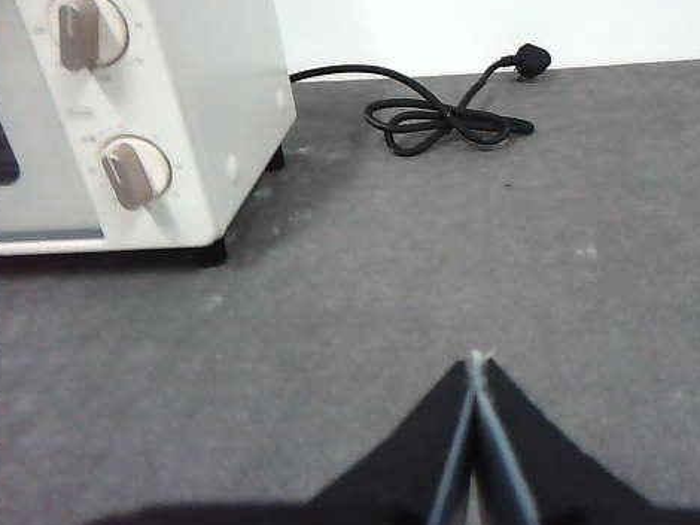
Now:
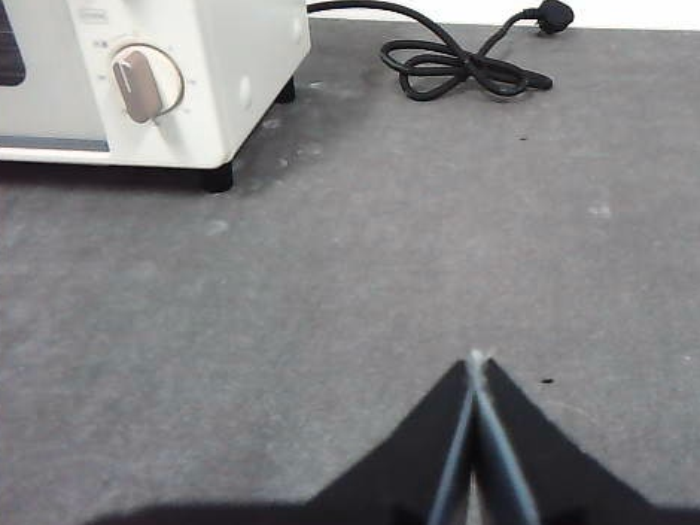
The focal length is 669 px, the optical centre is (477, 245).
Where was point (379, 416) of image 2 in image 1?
hidden
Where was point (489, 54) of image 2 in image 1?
[470, 105]
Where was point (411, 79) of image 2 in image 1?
[396, 137]
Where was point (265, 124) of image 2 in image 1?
[256, 194]
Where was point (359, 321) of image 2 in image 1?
[354, 385]
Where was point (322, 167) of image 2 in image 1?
[313, 232]
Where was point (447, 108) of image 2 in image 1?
[433, 161]
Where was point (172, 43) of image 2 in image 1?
[157, 133]
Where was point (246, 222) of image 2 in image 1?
[241, 295]
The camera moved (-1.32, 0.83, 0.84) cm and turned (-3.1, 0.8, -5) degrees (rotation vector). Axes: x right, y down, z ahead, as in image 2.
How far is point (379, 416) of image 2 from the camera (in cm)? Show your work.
Same point in image 1: hidden, so can't triangulate
Depth ≈ 27.1 cm
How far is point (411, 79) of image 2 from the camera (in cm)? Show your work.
Same point in image 1: (396, 137)
Lens distortion: small
Corrected for the turn = (396, 137) rotated by (3.1, -0.8, 5) degrees = (397, 92)
Disparity in x = 397 - 411 = -14 px
Pixels from centre = 397 - 477 = -80 px
Depth = (focal length * move right - pixels from centre * move ahead) / disparity = (669 * (-1.32) - (-80) * 0.84) / (-14) = (-883.08 - (-67.2)) / (-14) = -815.88 / (-14) = 58.3 cm
